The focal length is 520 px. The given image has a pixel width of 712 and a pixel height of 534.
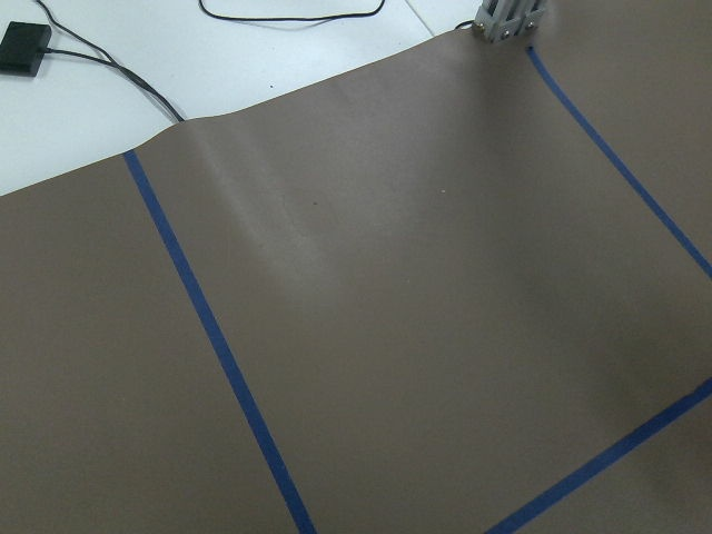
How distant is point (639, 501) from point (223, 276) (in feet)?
1.15

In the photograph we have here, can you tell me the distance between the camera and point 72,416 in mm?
357

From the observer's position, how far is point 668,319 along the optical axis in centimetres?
43.1

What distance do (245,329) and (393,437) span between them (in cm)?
13.6

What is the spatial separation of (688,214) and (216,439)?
453 millimetres

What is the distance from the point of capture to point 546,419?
0.39 metres

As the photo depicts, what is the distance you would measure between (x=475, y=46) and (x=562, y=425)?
1.230 feet

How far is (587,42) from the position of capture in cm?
54.9

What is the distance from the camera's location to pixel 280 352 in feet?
1.28

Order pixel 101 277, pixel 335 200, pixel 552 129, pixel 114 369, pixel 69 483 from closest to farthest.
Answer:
pixel 69 483
pixel 114 369
pixel 101 277
pixel 335 200
pixel 552 129

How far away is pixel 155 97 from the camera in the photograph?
0.59 m

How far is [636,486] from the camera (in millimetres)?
376

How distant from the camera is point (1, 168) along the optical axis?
21.23 inches

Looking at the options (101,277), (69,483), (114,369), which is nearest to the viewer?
(69,483)

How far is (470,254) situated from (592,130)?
19.2 cm

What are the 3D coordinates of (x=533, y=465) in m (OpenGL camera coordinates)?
(0.129, -0.143, -0.375)

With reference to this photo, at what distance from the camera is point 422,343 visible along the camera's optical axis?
0.40m

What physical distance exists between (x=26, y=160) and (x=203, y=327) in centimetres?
32.3

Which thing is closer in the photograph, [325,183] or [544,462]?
[544,462]

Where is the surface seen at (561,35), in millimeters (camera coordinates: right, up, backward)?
(218, 250, -549)

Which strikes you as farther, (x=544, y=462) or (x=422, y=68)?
(x=422, y=68)

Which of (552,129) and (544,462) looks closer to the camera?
(544,462)

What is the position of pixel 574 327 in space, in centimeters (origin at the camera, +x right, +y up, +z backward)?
(17.8, -4.8, -42.0)
